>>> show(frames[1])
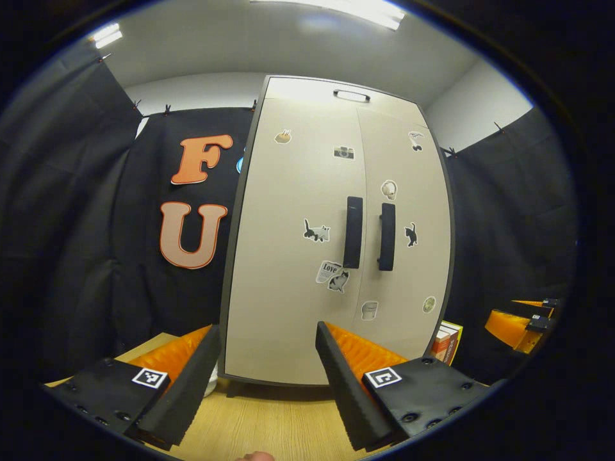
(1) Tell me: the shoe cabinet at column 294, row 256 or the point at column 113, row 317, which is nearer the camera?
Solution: The shoe cabinet at column 294, row 256.
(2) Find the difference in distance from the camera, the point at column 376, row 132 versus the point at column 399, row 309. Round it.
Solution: 0.07 m.
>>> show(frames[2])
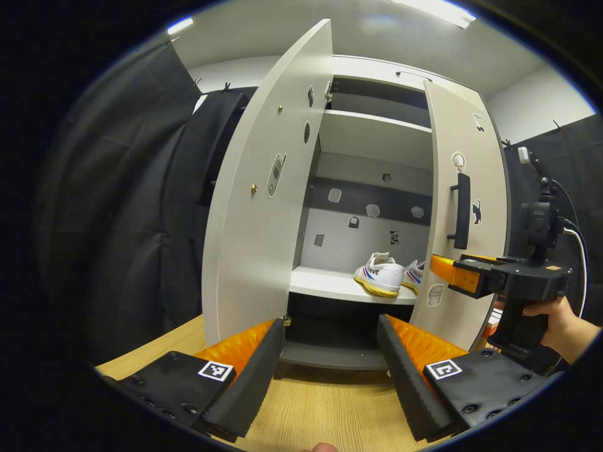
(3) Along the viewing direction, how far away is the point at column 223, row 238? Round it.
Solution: 0.13 m.
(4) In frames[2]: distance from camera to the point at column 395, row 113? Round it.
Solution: 0.54 m.
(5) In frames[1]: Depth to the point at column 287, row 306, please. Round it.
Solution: 0.36 m.
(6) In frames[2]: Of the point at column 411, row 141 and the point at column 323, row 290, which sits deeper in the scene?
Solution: The point at column 411, row 141.
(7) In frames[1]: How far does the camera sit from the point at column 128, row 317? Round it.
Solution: 0.61 m.
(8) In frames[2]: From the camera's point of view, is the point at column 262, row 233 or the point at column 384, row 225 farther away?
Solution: The point at column 384, row 225.
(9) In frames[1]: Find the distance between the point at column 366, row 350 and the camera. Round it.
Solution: 0.10 m.
